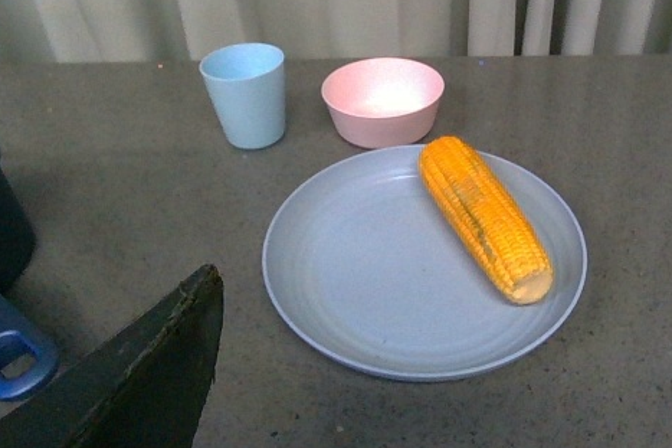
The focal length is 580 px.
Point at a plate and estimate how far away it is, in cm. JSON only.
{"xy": [370, 275], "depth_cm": 41.0}
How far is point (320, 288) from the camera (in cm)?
39.9
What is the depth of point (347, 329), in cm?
37.1
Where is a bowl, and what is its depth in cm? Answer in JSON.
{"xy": [383, 100], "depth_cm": 60.8}
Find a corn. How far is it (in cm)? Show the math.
Pixel: (465, 189)
Edges: (460, 237), (514, 201)
Apparent size = sqrt((514 - 460)^2 + (237 - 201)^2) = 65 px
Physical size: about 4.6 cm
Distance = focal length * physical size / apparent size = 580 * 4.6 / 65 = 41.0 cm
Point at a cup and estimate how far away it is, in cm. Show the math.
Pixel: (252, 117)
Edges: (242, 43), (242, 147)
Apparent size = 147 - 43 = 104 px
Physical size: about 10.1 cm
Distance = focal length * physical size / apparent size = 580 * 10.1 / 104 = 56.3 cm
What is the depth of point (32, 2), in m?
0.706
